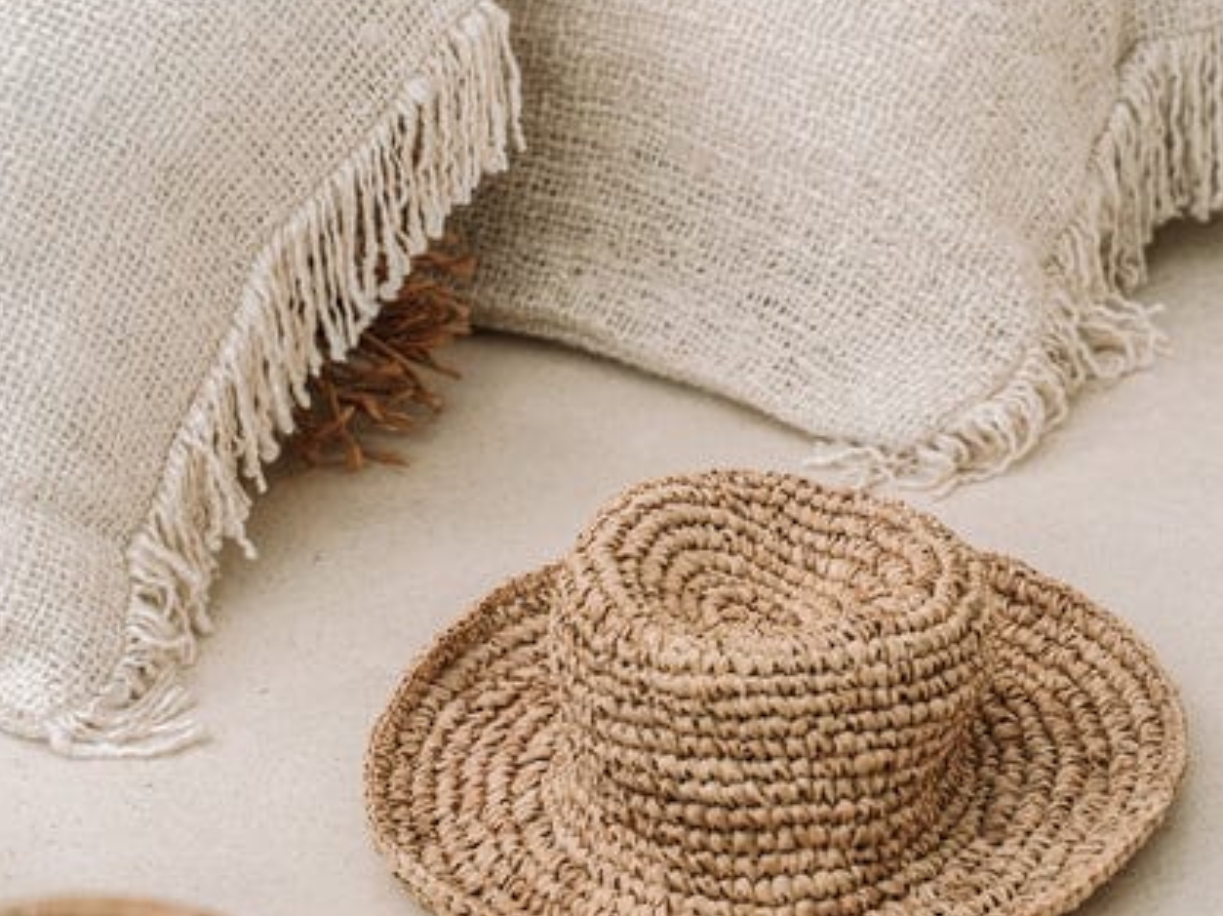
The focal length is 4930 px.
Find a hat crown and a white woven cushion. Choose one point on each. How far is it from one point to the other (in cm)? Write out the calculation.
Hat crown: pixel (765, 689), depth ≈ 192.1 cm
White woven cushion: pixel (870, 118), depth ≈ 239.2 cm
Offset across the image ≈ 27.6 cm
Depth offset = 239.2 − 192.1 = 47.1 cm
Total distance = √(offset across the image² + depth offset²) = √(27.6² + 47.1²) = 54.6 cm
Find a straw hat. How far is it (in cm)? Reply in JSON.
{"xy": [773, 750], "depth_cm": 192.9}
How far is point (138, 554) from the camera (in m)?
2.181
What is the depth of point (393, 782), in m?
2.065
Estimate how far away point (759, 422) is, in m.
2.439
